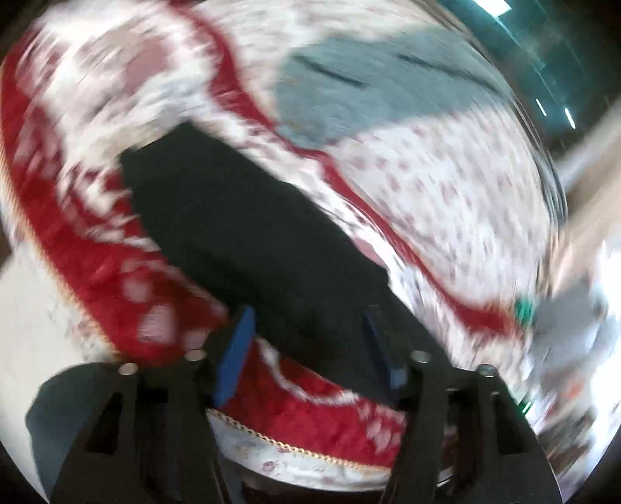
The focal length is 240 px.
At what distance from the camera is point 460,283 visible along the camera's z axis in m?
0.621

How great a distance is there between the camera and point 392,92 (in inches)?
17.96

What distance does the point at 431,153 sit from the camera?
0.520 meters

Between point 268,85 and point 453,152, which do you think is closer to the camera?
point 268,85

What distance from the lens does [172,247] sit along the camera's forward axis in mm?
165

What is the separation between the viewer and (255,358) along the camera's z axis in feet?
0.558

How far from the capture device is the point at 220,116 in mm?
348

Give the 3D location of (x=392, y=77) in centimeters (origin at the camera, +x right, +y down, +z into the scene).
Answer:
(20.8, -43.2, 44.2)

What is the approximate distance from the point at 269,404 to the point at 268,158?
32.1 cm

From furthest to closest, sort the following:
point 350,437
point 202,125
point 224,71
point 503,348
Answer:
point 503,348, point 224,71, point 202,125, point 350,437

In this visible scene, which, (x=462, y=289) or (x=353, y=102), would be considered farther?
(x=462, y=289)

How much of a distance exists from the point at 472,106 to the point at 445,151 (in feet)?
0.556

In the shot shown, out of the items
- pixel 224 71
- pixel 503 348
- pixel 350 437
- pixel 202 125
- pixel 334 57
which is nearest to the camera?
pixel 350 437

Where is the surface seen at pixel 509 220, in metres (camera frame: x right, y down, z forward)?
(0.657, -0.112, 0.569)

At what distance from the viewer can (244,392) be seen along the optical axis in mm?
155

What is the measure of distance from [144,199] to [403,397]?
218mm

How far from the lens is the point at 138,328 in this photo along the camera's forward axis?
12.7 cm

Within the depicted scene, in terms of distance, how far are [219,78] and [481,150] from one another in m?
0.685

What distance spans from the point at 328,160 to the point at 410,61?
0.360 metres

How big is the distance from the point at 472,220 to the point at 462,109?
0.327 m

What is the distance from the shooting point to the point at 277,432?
6.00 inches

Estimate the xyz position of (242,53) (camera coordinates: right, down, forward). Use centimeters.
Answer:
(-16.1, -49.7, 42.1)
